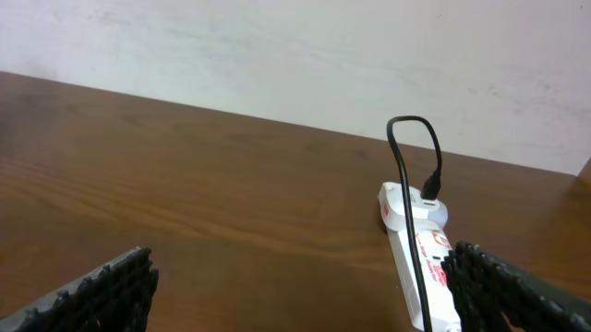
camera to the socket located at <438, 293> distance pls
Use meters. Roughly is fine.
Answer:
0.27
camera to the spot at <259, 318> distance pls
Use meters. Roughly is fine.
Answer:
0.25
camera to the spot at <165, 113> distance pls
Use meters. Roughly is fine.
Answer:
0.57
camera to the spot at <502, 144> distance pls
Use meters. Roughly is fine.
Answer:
0.60
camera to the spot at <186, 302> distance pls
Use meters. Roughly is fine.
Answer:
0.25
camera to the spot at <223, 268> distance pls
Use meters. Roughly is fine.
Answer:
0.29
